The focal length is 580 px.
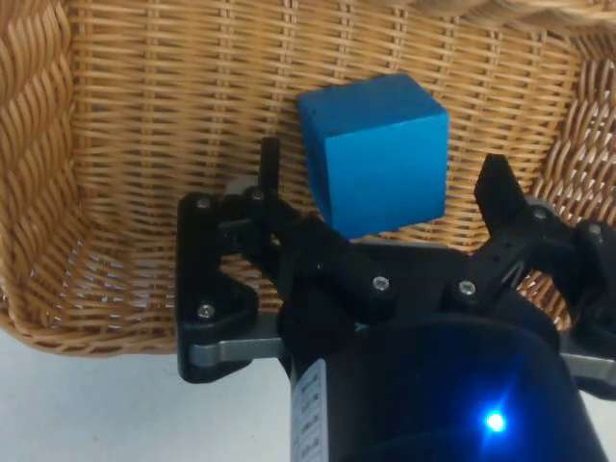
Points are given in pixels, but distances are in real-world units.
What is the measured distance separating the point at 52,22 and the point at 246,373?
238 mm

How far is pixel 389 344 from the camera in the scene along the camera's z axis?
119 mm

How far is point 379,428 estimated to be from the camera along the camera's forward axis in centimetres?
10.4

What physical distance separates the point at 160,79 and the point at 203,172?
0.155 feet

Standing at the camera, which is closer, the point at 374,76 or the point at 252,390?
the point at 374,76

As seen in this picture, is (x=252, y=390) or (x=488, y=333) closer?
(x=488, y=333)

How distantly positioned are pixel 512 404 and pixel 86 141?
21.3 centimetres

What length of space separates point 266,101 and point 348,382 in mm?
175

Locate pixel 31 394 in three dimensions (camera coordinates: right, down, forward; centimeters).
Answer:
(-16.4, 9.0, 34.8)

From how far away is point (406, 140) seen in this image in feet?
0.741

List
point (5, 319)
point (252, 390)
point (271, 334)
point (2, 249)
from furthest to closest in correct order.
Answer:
1. point (252, 390)
2. point (5, 319)
3. point (2, 249)
4. point (271, 334)

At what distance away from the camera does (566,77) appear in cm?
29.0

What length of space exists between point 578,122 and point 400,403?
9.47 inches

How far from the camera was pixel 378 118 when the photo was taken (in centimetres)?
22.6

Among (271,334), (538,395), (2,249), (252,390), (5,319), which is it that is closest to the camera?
(538,395)

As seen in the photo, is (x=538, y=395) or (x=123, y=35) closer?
(x=538, y=395)

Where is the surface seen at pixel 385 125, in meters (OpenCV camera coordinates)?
(0.029, -0.044, 0.221)

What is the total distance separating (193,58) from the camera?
247 millimetres

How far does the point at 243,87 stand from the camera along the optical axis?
25.7cm

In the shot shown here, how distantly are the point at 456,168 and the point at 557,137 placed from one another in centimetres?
5.6

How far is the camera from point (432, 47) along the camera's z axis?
267 millimetres

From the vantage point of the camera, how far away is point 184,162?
0.270m

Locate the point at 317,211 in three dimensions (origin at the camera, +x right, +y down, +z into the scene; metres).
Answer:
(0.004, -0.015, 0.298)
